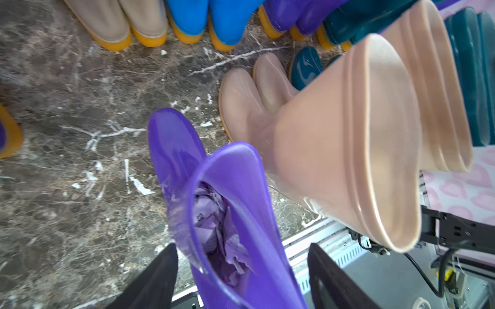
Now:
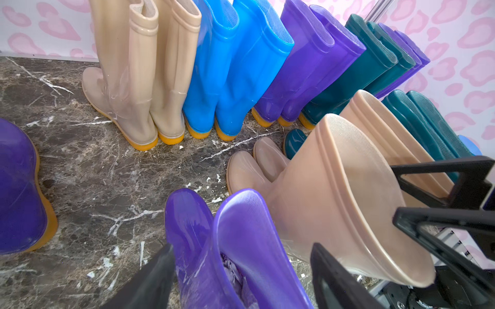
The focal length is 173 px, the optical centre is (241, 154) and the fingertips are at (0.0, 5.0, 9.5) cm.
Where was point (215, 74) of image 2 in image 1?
out of view
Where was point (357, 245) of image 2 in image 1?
[350, 201]
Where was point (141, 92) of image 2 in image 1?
out of view
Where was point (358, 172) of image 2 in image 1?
[377, 125]
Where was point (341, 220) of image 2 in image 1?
[342, 179]
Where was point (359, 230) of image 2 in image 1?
[360, 194]
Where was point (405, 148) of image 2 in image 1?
[445, 99]
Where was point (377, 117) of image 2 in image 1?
[432, 49]
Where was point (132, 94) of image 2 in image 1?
out of view
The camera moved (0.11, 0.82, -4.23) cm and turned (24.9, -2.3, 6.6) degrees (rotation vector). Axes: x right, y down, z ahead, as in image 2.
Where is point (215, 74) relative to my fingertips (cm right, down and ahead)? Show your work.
Same point in image 1: out of view, so can't triangulate
Depth ≈ 28.7 cm
Right of the camera ≈ -4.3 cm
Down from the camera ≈ -12.5 cm
From the fingertips = (right, down, depth) - fingertips = (-4.3, -12.5, 28.7) - (0.0, 5.0, 9.5) = (-4.3, -17.5, 19.2) cm
Between the fingers? no
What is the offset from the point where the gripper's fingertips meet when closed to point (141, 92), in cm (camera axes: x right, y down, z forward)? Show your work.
Same point in image 1: out of view, so can't triangulate
Depth ≈ 25.5 cm
Right of the camera ≈ -14.8 cm
Down from the camera ≈ -8.5 cm
From the fingertips = (right, down, depth) - fingertips = (-14.8, -8.5, 25.5) - (0.0, 5.0, 9.5) = (-14.8, -13.5, 16.0) cm
Between the fingers? no
